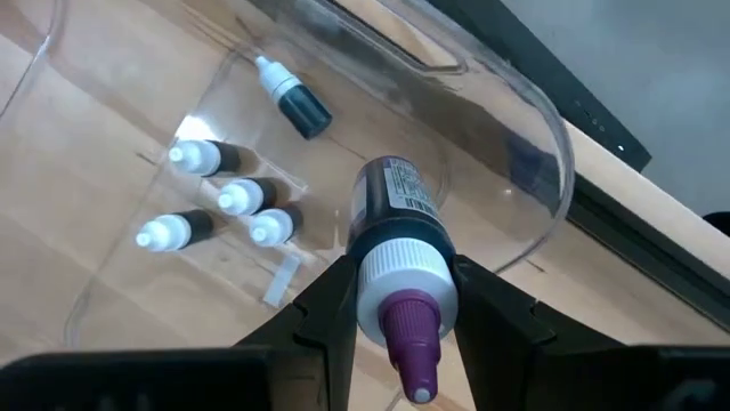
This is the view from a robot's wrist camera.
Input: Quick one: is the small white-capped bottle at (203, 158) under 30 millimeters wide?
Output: yes
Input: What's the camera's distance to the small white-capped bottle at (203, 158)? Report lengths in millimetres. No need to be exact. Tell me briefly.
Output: Approximately 168 millimeters.
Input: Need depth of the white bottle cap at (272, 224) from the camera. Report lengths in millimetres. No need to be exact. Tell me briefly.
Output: Roughly 171 millimeters from the viewpoint.
